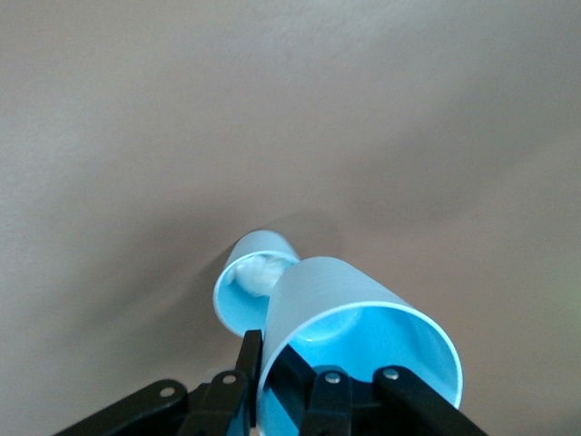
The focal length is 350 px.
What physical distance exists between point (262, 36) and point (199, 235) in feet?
0.59

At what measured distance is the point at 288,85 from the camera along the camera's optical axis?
301 mm

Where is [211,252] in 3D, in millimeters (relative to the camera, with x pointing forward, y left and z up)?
(333, 78, -32)

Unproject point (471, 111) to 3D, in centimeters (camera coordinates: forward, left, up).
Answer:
(32.4, -16.6, 10.1)

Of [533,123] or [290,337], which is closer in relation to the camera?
[290,337]

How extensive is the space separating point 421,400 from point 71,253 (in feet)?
1.07

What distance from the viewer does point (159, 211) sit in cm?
31.7

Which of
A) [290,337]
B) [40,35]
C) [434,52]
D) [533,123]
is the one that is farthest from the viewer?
[533,123]

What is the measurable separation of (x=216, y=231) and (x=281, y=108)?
0.414 feet

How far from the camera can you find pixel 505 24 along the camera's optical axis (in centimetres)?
30.6

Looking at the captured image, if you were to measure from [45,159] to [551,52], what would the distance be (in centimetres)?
45.6

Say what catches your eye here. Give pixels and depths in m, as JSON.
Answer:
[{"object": "held cup", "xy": [363, 318], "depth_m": 0.205}]

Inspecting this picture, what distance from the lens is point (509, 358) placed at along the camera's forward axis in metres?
0.41

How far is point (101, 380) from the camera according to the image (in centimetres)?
35.8

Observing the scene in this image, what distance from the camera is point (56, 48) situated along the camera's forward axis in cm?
27.2

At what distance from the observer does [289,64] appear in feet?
0.97

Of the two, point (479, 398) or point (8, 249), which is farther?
point (479, 398)

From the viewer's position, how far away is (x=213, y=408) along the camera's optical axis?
3.76 inches
